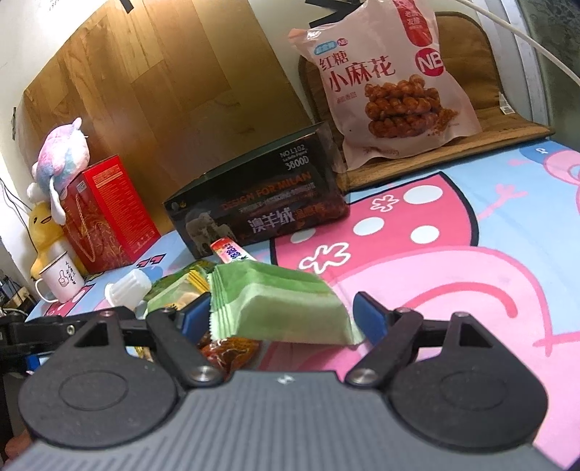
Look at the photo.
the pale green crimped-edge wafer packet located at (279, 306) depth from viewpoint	0.106 meters
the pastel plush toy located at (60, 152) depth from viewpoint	0.371 meters
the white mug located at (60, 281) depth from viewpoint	0.406 meters
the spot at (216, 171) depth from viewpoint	0.368 meters
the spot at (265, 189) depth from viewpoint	0.259 meters
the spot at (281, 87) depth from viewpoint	0.385 meters
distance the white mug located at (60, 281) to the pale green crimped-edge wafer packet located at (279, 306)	0.543 meters
